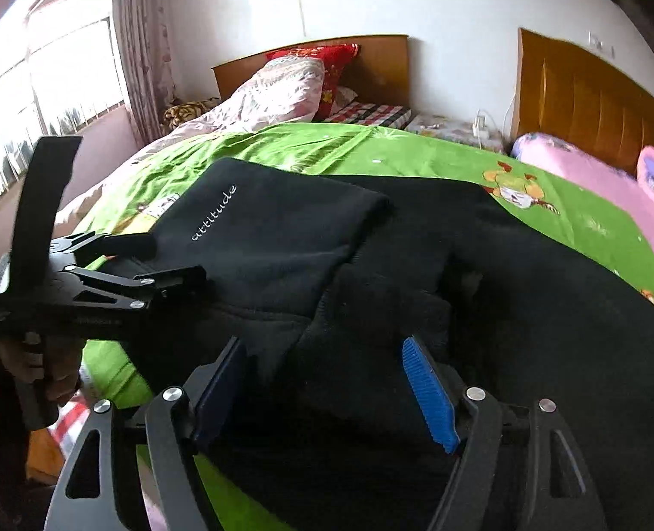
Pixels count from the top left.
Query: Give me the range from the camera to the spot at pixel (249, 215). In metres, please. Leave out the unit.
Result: 0.218
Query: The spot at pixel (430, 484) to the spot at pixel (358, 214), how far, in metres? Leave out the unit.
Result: 0.173
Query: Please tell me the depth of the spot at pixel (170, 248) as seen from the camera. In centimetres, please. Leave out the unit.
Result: 21.3
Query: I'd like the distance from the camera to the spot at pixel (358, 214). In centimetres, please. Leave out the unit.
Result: 18.3
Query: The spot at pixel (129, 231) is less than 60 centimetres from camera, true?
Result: Yes
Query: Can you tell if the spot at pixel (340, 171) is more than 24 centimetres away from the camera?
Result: Yes
